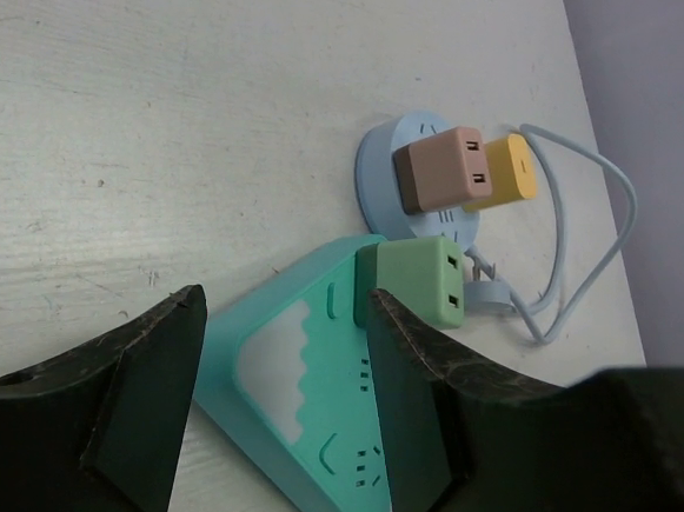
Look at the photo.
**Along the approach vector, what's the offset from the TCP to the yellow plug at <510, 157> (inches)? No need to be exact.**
The yellow plug at <510, 157> is 6 in ahead.

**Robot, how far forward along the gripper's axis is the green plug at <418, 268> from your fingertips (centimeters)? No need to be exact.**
Approx. 4 cm.

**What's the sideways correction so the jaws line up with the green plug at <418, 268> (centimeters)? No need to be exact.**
That's 6 cm right.

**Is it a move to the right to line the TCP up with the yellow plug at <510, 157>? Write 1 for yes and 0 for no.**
1

